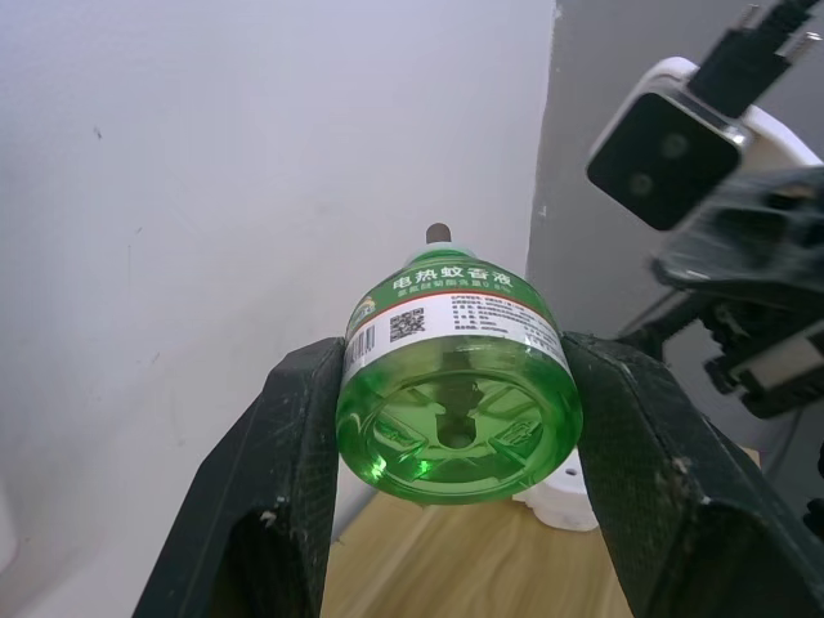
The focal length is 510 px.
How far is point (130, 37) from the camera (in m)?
0.194
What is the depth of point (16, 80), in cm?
16.2
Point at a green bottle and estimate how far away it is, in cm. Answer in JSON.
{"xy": [458, 406], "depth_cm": 8.4}
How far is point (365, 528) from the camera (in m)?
0.406
